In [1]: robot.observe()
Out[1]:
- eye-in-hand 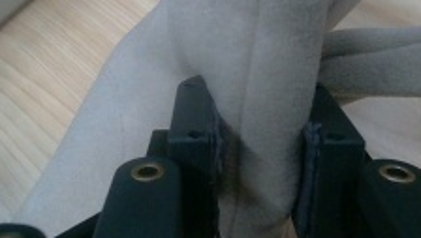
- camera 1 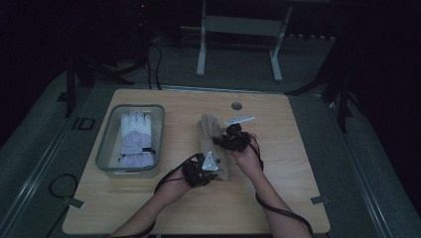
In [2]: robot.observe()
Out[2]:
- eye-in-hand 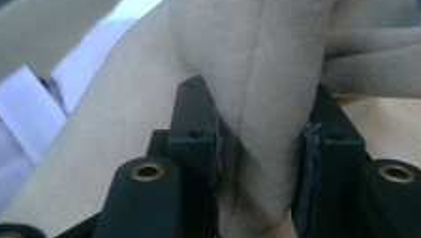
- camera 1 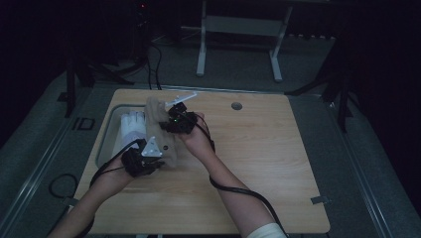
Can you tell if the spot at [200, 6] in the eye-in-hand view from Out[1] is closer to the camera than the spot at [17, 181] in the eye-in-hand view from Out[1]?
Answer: Yes
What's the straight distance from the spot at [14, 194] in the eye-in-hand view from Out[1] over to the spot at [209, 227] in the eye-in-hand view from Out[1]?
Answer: Roughly 15.1 centimeters in a straight line.
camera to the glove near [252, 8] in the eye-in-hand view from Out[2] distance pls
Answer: The glove near [252, 8] in the eye-in-hand view from Out[2] sits about 8.0 centimeters away.
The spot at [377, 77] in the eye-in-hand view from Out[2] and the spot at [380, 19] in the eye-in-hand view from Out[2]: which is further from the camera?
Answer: Farther: the spot at [380, 19] in the eye-in-hand view from Out[2]
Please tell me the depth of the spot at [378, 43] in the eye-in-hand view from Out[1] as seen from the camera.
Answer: 10.0 centimeters.
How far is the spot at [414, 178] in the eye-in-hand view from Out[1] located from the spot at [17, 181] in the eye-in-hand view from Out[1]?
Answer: About 18.6 centimeters apart.
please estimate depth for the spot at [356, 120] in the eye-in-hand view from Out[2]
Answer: Approximately 26.1 centimeters.
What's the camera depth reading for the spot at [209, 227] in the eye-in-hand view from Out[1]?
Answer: The spot at [209, 227] in the eye-in-hand view from Out[1] sits about 8.2 centimeters away.
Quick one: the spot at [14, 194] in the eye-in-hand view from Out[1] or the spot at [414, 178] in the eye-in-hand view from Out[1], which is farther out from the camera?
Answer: The spot at [14, 194] in the eye-in-hand view from Out[1], by depth.
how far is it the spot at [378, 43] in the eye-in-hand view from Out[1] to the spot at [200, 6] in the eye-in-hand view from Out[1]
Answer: The distance is about 4.6 centimeters.
